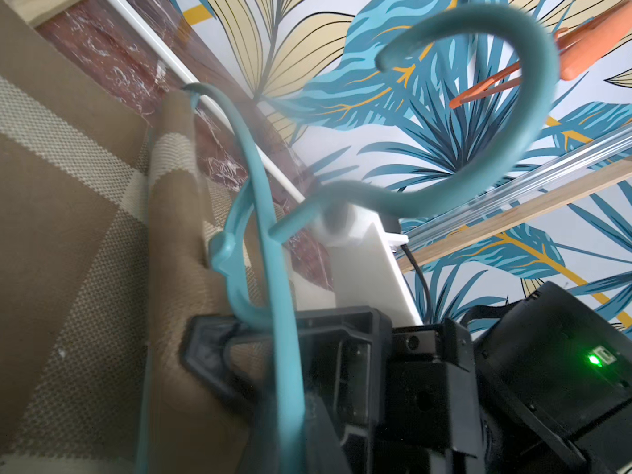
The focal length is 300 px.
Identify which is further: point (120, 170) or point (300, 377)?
point (120, 170)

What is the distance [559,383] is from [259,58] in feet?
1.691

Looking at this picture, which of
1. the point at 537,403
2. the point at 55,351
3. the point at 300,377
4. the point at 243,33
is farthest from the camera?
the point at 243,33

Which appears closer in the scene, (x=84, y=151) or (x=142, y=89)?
(x=84, y=151)

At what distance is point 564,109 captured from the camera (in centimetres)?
65.5

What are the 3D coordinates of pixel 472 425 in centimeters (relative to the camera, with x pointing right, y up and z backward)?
(5.5, -6.3, -11.1)

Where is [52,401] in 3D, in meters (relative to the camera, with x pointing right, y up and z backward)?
(-0.101, -0.059, -0.106)

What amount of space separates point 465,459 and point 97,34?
1.212 ft

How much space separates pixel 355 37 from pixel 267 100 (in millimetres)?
172

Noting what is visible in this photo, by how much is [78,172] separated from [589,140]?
0.940m

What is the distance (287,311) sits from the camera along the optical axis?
0.091m

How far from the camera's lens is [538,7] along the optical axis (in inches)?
20.14

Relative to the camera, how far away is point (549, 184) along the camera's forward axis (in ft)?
2.461

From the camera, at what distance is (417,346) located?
0.129 metres

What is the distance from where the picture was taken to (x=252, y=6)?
43.1 cm

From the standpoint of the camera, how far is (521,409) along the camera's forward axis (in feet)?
0.499

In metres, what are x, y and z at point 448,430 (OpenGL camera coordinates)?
(0.044, -0.061, -0.106)

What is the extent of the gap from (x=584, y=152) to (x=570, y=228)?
0.174m

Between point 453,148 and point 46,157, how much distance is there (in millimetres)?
710

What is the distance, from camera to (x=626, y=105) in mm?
669

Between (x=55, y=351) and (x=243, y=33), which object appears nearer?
(x=55, y=351)

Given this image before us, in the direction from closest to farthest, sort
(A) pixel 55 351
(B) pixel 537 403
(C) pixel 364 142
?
1. (A) pixel 55 351
2. (B) pixel 537 403
3. (C) pixel 364 142

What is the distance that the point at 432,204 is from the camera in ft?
0.252
